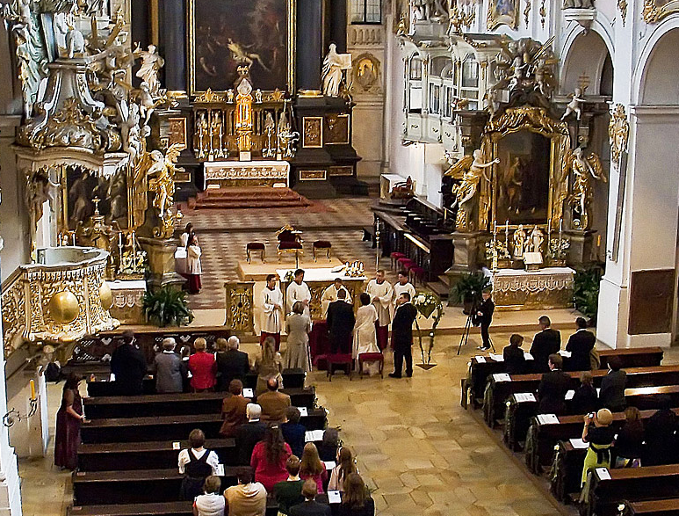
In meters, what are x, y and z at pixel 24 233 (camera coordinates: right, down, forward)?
(-4.04, -0.32, 14.25)

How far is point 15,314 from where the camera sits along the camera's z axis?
1276cm

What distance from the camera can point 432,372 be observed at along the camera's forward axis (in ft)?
57.8

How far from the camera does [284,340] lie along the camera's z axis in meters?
18.5

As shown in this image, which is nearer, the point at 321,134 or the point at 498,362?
the point at 498,362

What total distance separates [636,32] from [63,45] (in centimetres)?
901

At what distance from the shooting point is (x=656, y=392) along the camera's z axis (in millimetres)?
14024

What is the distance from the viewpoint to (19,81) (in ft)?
44.6

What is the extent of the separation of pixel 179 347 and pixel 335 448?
516cm

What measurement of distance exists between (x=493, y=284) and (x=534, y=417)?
7.49 m

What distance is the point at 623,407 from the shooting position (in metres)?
13.5

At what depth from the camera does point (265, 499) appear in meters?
9.94

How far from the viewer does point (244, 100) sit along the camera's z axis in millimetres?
33634

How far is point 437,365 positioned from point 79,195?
7142 mm

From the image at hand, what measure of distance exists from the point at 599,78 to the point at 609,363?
26.1ft

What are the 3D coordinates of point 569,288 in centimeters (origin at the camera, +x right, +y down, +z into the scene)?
(436, 58, 2102)

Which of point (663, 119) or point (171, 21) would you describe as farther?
point (171, 21)

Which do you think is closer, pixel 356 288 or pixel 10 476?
pixel 10 476

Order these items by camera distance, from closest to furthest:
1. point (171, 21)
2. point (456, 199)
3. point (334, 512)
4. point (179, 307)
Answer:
point (334, 512), point (179, 307), point (456, 199), point (171, 21)

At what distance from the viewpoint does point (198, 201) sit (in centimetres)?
3171

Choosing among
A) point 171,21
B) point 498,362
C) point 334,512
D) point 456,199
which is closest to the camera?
point 334,512

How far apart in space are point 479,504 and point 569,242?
971cm

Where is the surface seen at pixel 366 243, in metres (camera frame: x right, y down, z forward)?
(0.66, -0.36, 26.92)
